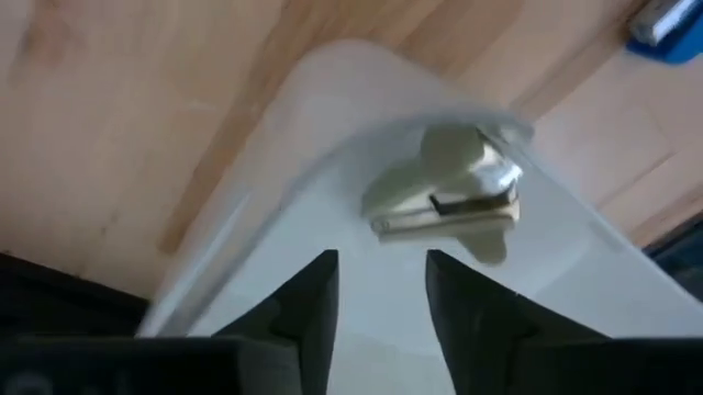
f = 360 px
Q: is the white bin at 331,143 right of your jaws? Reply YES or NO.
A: NO
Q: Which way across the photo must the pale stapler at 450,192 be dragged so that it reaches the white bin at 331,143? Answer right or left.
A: left
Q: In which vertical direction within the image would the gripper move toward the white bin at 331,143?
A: up
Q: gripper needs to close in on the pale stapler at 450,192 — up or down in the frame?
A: up
